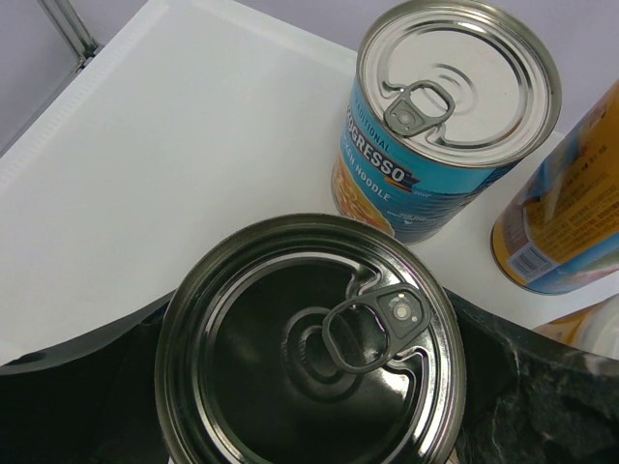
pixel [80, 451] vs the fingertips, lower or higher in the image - Lower.
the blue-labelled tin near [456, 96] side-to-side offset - 6.0 centimeters to the right.
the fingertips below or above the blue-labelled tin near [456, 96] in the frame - Below.
